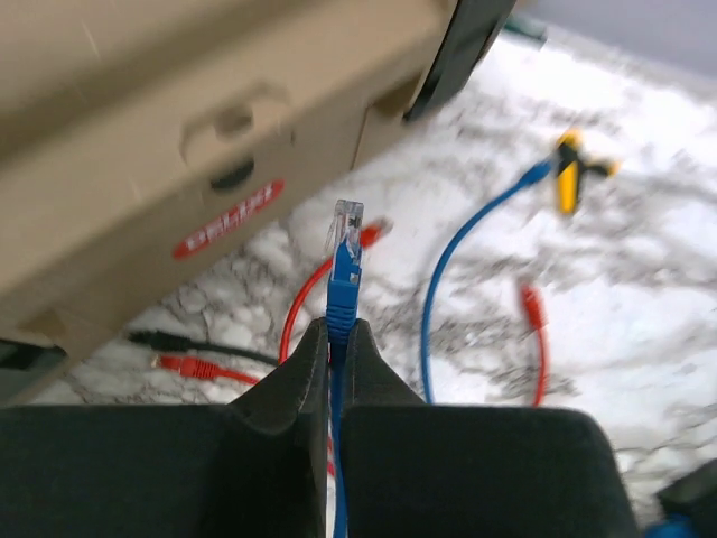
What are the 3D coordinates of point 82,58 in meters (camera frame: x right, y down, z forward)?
(-0.077, -0.059, 0.119)

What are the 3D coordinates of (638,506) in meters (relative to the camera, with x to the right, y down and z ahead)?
(0.199, 0.167, 0.314)

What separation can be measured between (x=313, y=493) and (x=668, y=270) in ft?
1.34

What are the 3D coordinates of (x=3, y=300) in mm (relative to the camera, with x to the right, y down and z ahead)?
(-107, 8, 130)

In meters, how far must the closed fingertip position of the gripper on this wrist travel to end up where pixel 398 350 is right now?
0.18

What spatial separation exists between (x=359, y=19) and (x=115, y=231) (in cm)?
11.8

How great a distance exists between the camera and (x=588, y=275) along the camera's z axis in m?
0.36

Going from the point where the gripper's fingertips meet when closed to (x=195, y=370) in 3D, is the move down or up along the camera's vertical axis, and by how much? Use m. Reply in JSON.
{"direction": "down", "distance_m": 0.044}

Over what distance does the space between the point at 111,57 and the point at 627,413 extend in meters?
0.39

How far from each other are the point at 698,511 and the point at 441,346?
19.9 cm

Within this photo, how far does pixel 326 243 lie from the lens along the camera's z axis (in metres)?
0.34

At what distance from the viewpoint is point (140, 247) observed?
0.15 meters

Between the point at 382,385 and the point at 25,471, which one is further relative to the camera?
the point at 382,385

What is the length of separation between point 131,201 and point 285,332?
17.8cm

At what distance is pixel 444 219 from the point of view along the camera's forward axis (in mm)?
358

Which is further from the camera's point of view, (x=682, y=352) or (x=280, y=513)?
(x=682, y=352)

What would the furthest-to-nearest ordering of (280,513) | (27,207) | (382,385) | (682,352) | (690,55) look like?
(690,55) → (682,352) → (27,207) → (382,385) → (280,513)

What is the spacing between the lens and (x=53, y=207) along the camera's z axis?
12.9 centimetres

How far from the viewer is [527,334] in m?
0.34

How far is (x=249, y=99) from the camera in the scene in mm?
153

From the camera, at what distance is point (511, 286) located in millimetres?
350

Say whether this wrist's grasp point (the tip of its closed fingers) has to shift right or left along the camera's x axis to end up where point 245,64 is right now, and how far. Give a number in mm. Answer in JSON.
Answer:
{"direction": "left", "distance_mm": 34}

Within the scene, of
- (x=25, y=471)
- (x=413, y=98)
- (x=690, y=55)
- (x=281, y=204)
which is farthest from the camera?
(x=690, y=55)

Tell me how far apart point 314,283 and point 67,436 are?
283 mm

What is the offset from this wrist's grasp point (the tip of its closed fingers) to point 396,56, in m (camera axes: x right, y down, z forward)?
(0.020, -0.107, 0.027)

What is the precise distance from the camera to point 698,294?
1.229ft

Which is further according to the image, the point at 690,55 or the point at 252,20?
the point at 690,55
